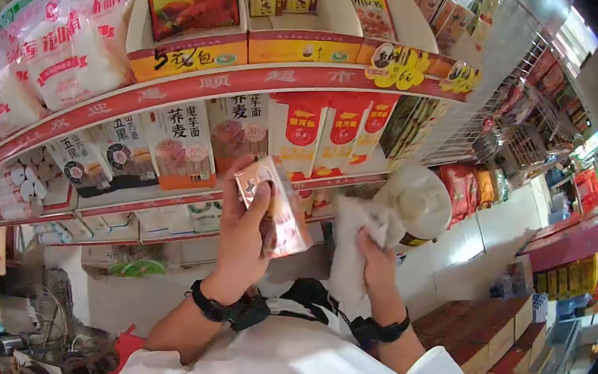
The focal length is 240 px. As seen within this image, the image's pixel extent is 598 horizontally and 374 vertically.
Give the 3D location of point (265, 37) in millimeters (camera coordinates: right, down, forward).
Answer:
(-28, -148, 202)

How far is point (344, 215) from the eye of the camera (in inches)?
12.59

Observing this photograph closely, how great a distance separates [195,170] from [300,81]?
0.34 m

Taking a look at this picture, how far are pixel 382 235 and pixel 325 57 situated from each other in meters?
0.24

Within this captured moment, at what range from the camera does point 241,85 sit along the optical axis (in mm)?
257

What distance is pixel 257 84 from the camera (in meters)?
0.26

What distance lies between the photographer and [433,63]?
0.856ft

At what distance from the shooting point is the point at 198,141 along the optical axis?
1.504 ft

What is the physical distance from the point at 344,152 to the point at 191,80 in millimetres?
378

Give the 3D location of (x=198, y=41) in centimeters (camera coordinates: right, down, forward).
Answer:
(-9.0, -14.1, 18.3)

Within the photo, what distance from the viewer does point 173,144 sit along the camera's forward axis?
1.474 ft

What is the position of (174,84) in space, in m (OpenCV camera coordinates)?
(-0.133, -0.116, 0.221)

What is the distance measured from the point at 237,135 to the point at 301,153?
0.15 meters

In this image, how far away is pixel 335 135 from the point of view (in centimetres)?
48.0

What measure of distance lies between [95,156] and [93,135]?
0.180 feet

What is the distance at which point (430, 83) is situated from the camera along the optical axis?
30.1 cm

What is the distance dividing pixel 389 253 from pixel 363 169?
34.5 cm

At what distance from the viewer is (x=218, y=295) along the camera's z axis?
271mm
